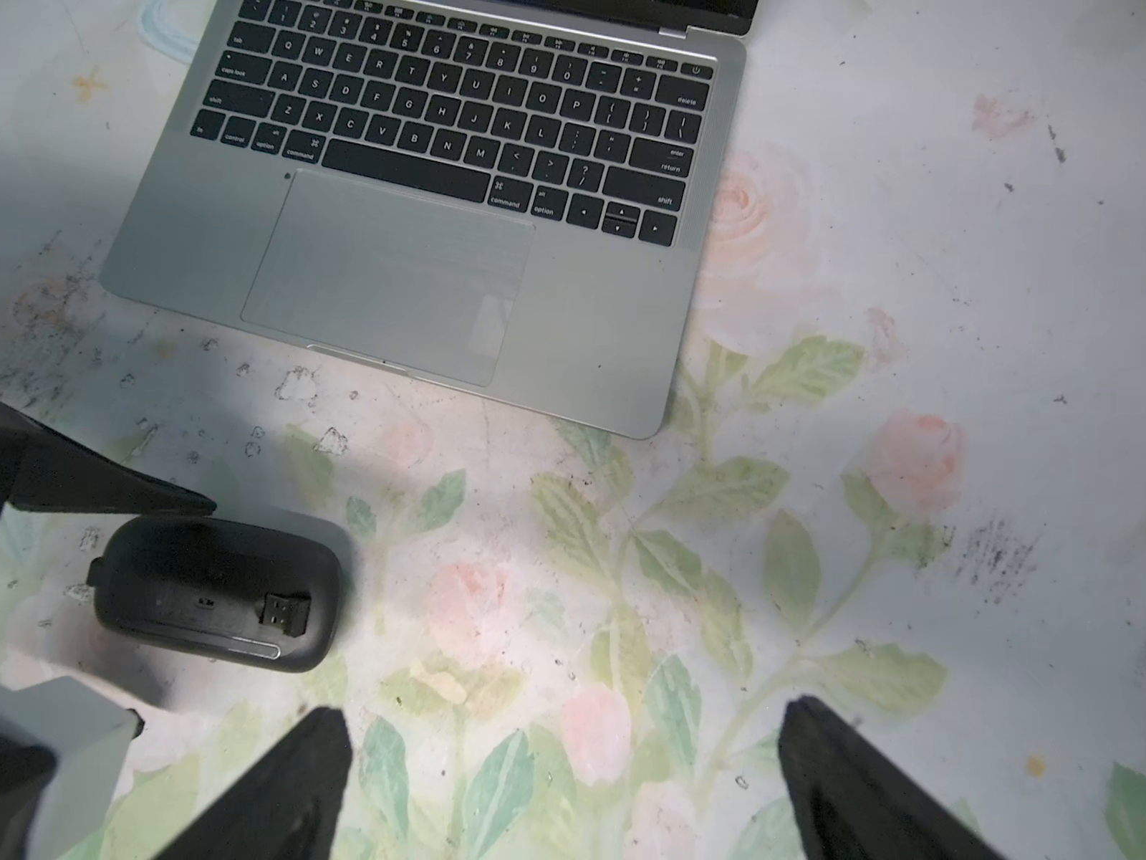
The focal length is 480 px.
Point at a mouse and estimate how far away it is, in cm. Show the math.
Location: (213, 587)
Endpoints: (92, 562), (342, 614)
Span in the image = √((342 - 92)² + (614 - 562)²) = 255 px
Real span ≈ 11.8 cm
Depth = focal length · real span / span in the image = 480 · 11.8 / 255 = 22.2 cm
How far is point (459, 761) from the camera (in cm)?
22.2
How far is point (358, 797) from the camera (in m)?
0.222
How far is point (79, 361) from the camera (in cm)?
26.5
